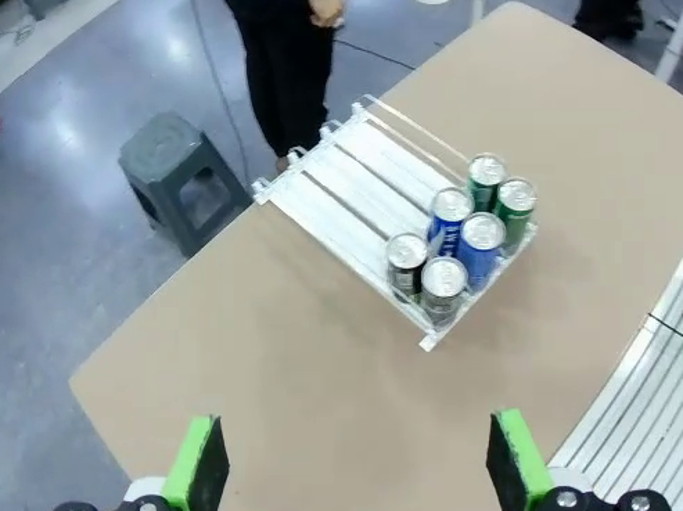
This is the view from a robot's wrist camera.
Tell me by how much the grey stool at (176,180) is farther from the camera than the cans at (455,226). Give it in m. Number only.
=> 0.94
